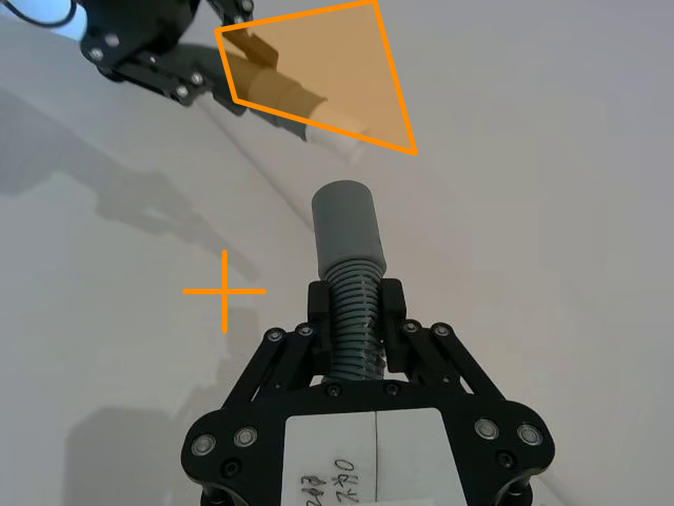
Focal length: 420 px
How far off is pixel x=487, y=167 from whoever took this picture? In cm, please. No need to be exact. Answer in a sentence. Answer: I'd say 38 centimetres.
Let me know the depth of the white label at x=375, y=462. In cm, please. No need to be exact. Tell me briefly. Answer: 10 centimetres.
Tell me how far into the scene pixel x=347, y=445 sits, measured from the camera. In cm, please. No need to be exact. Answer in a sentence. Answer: The camera is 10 centimetres from pixel x=347, y=445.
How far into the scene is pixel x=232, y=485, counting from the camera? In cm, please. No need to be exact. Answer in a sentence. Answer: The camera is 9 centimetres from pixel x=232, y=485.
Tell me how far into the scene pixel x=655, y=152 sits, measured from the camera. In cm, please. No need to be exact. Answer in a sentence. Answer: Its depth is about 37 centimetres.
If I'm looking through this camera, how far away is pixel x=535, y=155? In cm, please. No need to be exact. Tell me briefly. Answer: About 37 centimetres from the camera.
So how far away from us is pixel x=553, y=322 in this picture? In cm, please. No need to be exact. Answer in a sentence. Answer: The depth is 37 centimetres.
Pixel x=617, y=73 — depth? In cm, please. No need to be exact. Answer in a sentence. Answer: The camera is 37 centimetres from pixel x=617, y=73.
